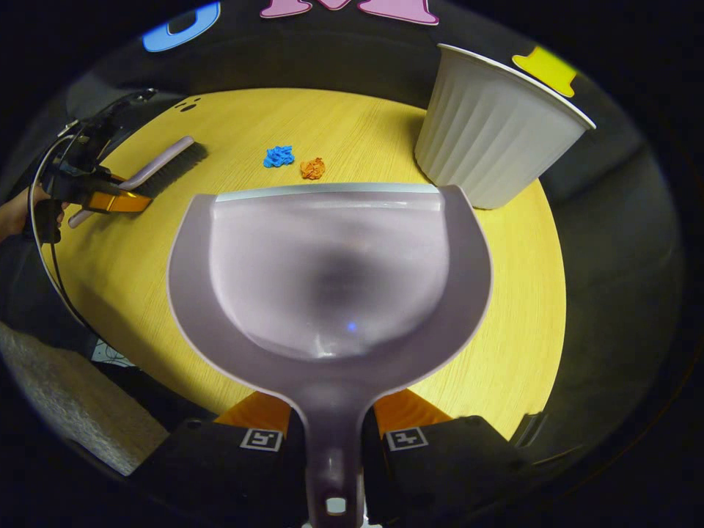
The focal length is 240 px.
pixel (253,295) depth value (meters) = 0.157
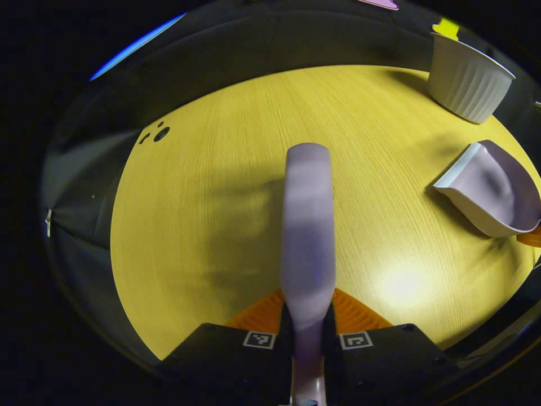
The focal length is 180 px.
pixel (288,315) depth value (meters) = 0.092
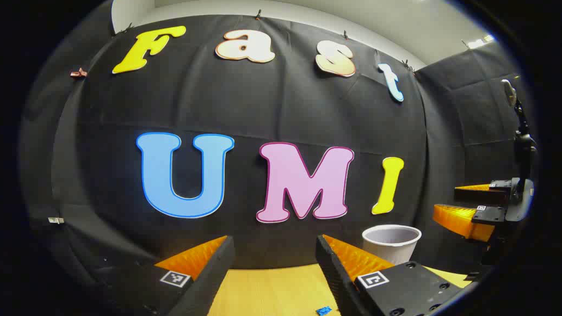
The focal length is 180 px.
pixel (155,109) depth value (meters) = 0.417
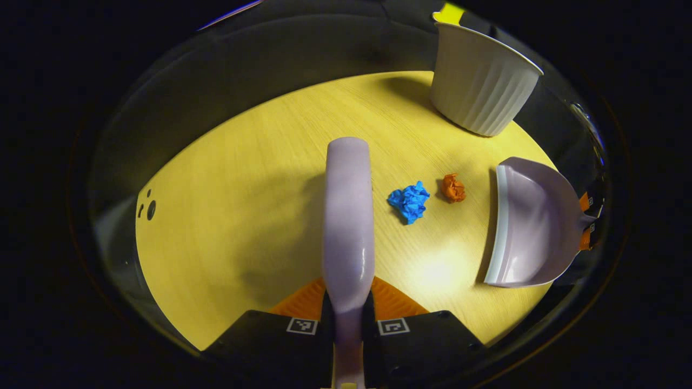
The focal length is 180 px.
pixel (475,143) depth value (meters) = 0.252
